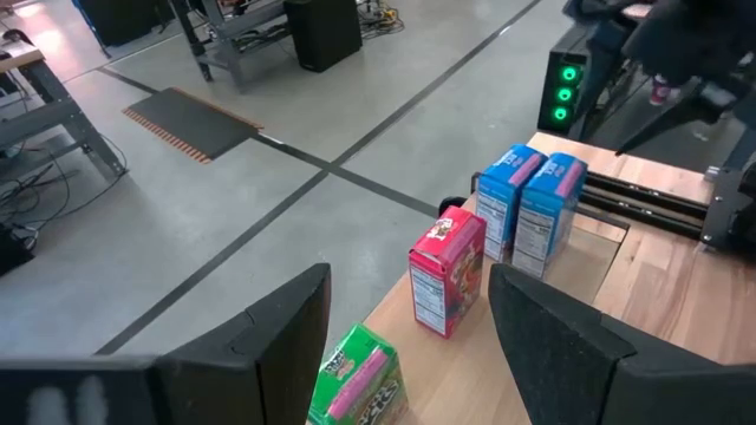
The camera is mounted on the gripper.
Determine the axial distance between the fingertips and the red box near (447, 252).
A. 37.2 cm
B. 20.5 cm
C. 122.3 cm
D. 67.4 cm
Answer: B
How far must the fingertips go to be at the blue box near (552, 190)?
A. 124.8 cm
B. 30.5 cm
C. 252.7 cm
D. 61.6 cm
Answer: B
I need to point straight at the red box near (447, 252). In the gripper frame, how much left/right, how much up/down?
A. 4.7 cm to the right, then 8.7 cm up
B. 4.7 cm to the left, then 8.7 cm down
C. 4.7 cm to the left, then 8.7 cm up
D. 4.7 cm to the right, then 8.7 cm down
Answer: D
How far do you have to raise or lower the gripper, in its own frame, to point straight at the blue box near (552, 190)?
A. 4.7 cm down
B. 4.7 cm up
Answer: A
